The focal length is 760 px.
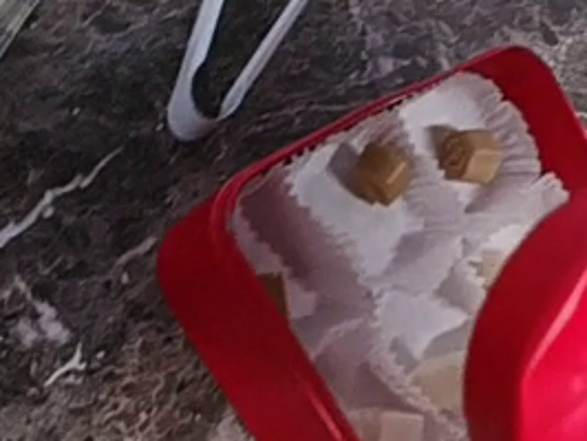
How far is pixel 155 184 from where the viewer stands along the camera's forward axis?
27.9cm

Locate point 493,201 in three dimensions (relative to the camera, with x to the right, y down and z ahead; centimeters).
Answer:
(9.0, -0.9, 33.5)

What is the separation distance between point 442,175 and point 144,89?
5.18 inches

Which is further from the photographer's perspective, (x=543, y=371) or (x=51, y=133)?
(x=51, y=133)

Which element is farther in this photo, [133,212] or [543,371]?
[133,212]

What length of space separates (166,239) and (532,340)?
196 millimetres

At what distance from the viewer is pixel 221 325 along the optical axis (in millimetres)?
245

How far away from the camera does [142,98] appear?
28.5 cm

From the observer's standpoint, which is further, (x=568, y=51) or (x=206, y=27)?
(x=568, y=51)

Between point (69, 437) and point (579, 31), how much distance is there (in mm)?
375

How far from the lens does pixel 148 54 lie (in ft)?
0.956

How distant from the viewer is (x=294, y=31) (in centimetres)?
32.9

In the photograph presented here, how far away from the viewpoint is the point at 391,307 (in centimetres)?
30.0

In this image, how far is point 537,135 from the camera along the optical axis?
1.123 feet

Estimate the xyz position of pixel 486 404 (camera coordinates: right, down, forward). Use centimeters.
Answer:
(2.3, 2.2, 8.7)

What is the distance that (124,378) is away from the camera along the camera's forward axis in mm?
253

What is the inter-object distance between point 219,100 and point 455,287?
125 millimetres

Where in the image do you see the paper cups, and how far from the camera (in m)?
(429,259), 0.312 m
